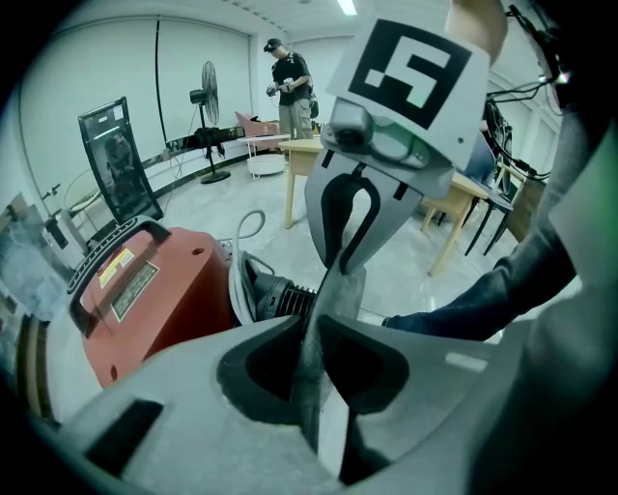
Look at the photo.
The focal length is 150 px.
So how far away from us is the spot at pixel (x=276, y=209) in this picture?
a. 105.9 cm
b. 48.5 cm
a.
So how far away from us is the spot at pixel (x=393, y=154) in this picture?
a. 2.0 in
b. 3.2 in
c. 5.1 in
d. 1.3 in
b.
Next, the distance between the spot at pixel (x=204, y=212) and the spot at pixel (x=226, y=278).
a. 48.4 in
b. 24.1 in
a.
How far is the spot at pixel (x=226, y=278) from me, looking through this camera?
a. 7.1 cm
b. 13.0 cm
b.
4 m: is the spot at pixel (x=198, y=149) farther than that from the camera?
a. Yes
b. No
b.
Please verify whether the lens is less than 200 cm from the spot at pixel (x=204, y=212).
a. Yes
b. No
a.
